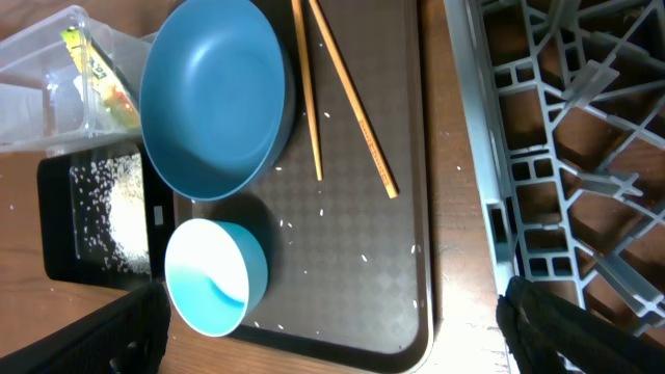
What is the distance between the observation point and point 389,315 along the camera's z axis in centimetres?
29.6

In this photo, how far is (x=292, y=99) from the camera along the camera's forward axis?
1.007 feet

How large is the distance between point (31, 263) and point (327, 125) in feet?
2.210

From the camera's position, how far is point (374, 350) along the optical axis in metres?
0.304

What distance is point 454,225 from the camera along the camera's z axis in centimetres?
26.7

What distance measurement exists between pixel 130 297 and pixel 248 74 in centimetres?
30.6

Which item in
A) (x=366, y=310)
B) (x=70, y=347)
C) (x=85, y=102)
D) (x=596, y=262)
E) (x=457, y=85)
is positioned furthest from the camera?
(x=85, y=102)

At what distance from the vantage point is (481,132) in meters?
0.166

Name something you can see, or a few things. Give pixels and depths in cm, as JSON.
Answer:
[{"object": "brown serving tray", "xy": [405, 261], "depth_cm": 28.6}, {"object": "blue plate", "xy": [213, 99], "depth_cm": 37.9}, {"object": "white bowl", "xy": [213, 281], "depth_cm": 39.5}]

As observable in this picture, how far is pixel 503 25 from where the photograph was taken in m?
0.242

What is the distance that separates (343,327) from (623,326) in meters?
0.209

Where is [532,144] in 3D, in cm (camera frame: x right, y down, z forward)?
(14.4, -2.9, 23.8)

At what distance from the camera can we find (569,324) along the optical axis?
6.7cm

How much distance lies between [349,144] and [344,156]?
0.45 inches

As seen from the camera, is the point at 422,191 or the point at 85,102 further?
the point at 85,102

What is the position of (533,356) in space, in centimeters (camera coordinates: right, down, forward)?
(4.8, 4.0, 7.9)

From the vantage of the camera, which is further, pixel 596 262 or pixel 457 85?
pixel 457 85

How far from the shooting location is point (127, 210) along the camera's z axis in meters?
0.471
